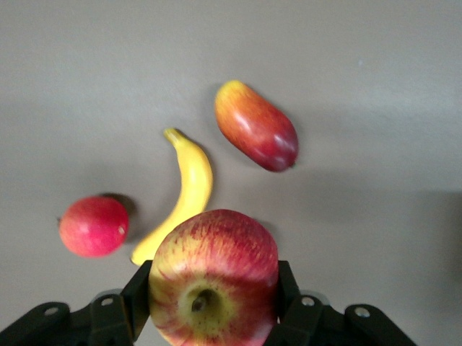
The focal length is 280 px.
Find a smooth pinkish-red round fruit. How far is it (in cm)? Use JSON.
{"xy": [94, 225], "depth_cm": 32.5}
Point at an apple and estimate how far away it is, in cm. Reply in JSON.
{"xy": [214, 273], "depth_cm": 12.4}
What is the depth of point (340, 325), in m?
0.105
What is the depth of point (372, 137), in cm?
35.6
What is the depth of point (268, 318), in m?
0.129
